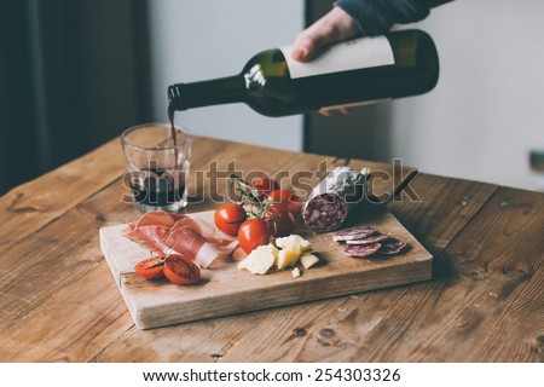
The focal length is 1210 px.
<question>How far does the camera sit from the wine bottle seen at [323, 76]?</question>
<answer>1.28 meters</answer>
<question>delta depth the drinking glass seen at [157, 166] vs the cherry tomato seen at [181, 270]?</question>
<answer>0.22 meters</answer>
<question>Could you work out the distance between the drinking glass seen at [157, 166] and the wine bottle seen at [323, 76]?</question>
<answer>0.23 meters</answer>
